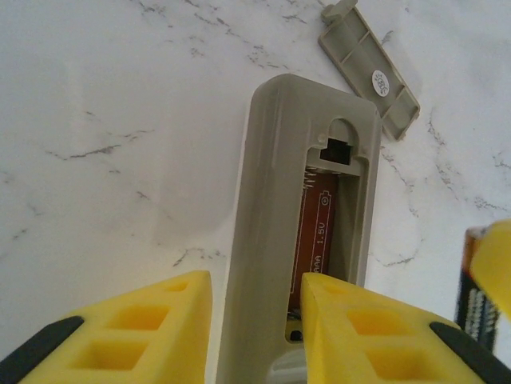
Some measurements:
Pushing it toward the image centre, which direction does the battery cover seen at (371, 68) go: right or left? left
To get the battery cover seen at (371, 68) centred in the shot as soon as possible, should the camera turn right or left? right
